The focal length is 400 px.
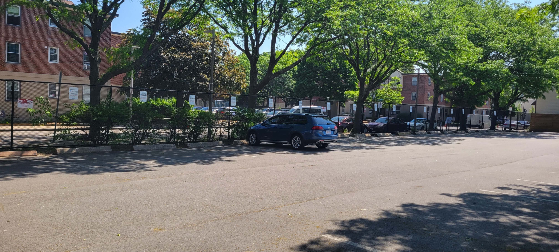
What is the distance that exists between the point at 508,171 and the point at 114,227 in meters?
11.8

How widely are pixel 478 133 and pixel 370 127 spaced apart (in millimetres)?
16598

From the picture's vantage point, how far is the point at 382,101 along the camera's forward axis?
168 feet

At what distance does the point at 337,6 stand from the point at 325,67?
2977 cm

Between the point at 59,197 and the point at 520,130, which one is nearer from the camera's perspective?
the point at 59,197

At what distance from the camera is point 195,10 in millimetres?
20156

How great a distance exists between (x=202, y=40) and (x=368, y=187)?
3415 centimetres

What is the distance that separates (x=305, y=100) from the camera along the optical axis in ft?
234

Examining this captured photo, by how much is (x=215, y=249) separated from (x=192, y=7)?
51.6ft

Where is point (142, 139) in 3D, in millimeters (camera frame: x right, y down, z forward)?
(-5427, 535, 15898)

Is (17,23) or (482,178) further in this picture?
(17,23)

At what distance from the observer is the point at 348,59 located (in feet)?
95.1

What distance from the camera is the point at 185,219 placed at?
19.7 ft

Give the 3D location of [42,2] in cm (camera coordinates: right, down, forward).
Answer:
(-885, -458, 1502)

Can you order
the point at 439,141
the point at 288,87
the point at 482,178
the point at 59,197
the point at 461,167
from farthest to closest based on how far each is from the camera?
1. the point at 288,87
2. the point at 439,141
3. the point at 461,167
4. the point at 482,178
5. the point at 59,197

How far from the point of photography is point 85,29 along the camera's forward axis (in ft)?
106

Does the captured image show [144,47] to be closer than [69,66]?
Yes

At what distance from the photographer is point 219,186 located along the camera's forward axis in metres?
8.71

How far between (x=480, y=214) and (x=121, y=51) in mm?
15161

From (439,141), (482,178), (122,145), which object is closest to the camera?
(482,178)

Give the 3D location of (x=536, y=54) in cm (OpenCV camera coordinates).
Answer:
(2424, -670, 3803)

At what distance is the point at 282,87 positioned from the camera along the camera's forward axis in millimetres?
75750

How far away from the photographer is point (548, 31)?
41.5 meters
